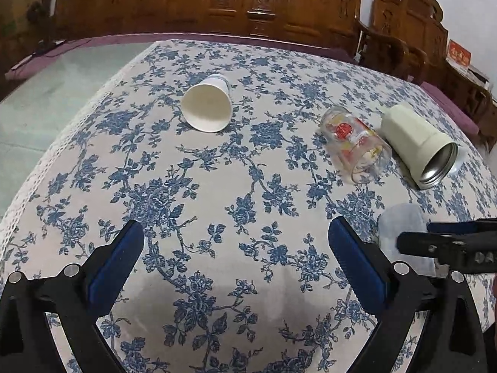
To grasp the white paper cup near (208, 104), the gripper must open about 7.5 cm.
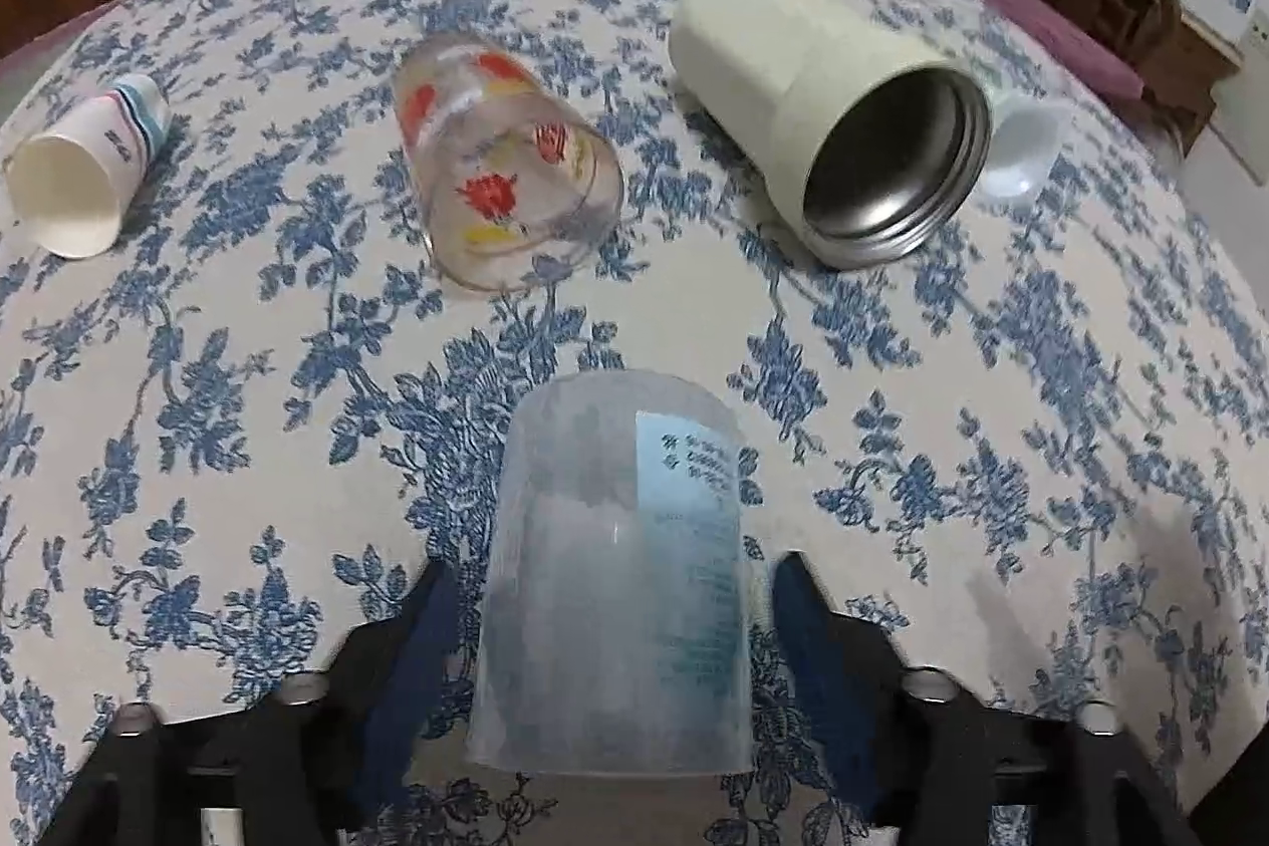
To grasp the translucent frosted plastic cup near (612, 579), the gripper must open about 5.1 cm.
